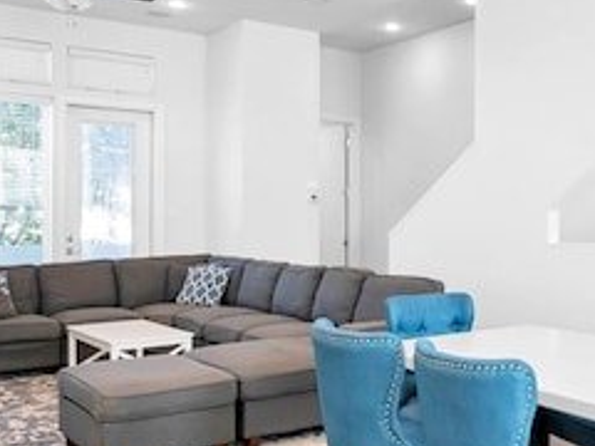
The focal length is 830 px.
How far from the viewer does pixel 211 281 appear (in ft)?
26.0

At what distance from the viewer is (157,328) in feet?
21.1

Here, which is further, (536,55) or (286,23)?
(286,23)

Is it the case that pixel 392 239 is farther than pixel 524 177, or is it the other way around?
pixel 392 239

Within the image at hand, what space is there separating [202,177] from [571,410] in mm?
7605

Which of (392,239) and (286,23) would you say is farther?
(286,23)

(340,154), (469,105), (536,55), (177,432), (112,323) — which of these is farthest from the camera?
(340,154)

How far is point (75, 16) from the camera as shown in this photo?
892 centimetres

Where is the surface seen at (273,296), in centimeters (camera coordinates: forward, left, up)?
(720, 17, -62)

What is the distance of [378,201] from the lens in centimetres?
979

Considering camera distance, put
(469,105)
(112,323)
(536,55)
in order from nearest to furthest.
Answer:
(536,55)
(112,323)
(469,105)

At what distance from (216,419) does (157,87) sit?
5.62 m

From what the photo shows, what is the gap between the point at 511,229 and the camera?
5921 millimetres

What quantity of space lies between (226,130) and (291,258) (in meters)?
1.50

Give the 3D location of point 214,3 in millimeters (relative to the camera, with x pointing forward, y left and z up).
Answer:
(8126, 713, 2033)

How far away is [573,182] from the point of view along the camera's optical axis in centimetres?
546

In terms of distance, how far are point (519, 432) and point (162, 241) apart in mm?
7554

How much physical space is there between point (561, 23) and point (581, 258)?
1.68 m

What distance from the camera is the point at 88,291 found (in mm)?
7870

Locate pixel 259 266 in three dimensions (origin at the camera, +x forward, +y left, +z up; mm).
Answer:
(7637, 305, -392)

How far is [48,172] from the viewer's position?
29.2 ft

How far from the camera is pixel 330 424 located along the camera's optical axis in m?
2.72

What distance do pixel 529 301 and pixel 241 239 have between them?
3.76m
